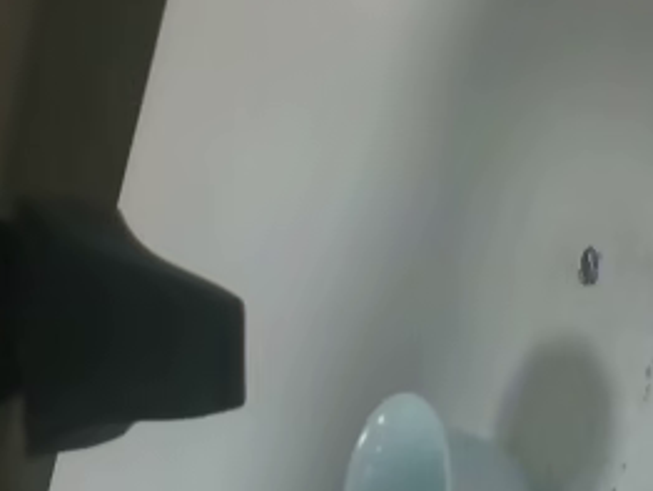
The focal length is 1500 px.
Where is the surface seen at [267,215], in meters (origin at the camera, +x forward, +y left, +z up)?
(0.644, 0.025, 0.013)

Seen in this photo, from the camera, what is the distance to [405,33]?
0.565 m

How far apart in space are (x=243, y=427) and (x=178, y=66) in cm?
23.9

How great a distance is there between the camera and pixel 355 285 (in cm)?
55.6

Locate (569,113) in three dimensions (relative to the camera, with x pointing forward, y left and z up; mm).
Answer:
(454, -73, 39)

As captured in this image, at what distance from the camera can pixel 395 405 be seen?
1.367ft

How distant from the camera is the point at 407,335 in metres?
0.511

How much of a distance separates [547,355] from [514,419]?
0.88 inches

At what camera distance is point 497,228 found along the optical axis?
0.476 meters

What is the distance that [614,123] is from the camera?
433 millimetres

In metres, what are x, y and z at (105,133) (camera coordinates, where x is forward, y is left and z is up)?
(2.162, 0.309, 0.156)

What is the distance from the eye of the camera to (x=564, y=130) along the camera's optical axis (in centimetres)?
45.4

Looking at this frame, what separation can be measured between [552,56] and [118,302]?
23.9 cm

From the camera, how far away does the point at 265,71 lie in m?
0.680

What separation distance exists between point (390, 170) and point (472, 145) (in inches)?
2.20

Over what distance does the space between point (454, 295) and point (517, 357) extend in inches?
1.87

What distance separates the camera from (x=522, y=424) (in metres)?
0.437

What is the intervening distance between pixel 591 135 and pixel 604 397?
0.081m
